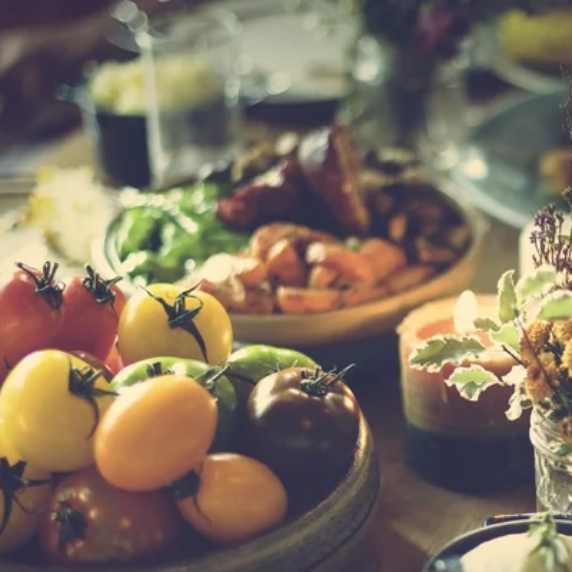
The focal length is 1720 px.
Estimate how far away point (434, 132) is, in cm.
153.0
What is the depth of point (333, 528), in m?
0.882
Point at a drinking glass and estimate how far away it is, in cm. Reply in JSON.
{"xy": [189, 90], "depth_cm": 145.3}
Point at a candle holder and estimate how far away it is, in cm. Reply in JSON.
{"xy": [456, 419], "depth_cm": 100.2}
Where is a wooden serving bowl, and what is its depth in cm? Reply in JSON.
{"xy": [355, 316], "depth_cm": 109.8}
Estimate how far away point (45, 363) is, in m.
0.855
